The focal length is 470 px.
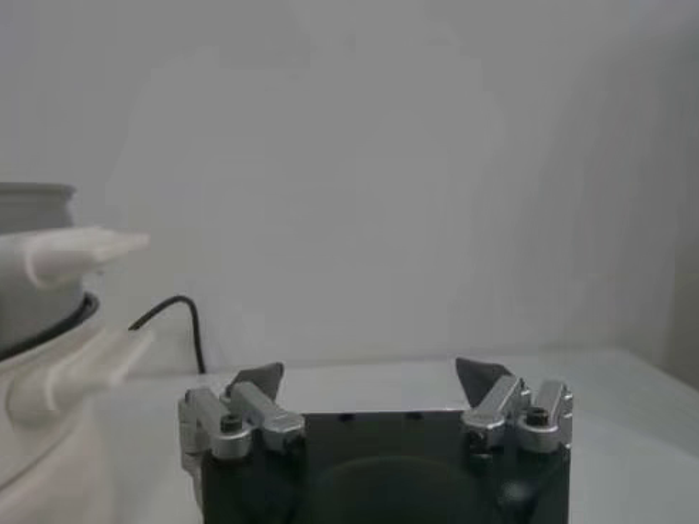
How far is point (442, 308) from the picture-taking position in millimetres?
584

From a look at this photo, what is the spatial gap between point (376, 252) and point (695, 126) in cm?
43.6

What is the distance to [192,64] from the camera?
0.519 m

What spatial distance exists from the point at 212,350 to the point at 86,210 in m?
0.216

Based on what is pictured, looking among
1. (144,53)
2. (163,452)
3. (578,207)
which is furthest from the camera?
(578,207)

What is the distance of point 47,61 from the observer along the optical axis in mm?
511

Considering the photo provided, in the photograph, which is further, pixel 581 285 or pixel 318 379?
pixel 581 285

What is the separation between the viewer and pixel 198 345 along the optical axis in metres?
0.559

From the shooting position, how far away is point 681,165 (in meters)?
0.587

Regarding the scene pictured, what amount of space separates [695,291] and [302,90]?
0.574m

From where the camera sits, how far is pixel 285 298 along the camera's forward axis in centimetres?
56.2

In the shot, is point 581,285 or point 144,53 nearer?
point 144,53

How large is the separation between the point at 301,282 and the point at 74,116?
0.311 metres

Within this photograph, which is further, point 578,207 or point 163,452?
point 578,207

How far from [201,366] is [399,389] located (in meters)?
0.235

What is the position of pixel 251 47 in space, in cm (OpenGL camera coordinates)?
(-10.8, 23.5, -51.9)

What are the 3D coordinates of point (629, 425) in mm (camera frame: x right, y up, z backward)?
(238, -138, -386)

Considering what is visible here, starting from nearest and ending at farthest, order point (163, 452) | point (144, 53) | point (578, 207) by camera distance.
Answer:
point (163, 452) < point (144, 53) < point (578, 207)

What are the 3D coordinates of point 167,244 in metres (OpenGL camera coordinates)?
(-0.210, 0.020, -0.544)

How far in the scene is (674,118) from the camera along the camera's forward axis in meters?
0.577

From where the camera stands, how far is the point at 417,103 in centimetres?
54.5

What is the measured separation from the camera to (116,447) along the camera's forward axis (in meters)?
0.401

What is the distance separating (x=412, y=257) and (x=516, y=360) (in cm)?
17.2
